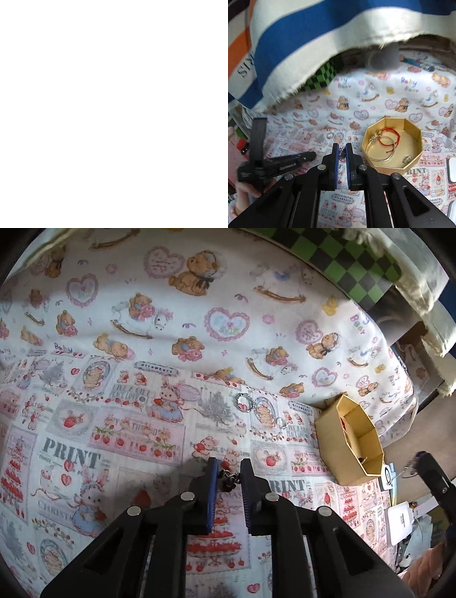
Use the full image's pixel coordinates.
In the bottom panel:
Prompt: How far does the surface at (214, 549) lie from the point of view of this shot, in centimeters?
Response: Looks like 9.7 centimeters.

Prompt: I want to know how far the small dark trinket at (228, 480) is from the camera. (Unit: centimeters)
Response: 12.7 centimeters or so.

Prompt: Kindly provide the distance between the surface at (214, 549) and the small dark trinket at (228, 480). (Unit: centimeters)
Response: Approximately 5.4 centimeters.

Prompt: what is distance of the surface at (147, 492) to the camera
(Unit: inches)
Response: Around 3.9 inches.

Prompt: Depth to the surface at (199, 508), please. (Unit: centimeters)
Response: Around 7.4 centimeters.

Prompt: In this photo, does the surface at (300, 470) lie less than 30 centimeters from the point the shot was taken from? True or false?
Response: True.

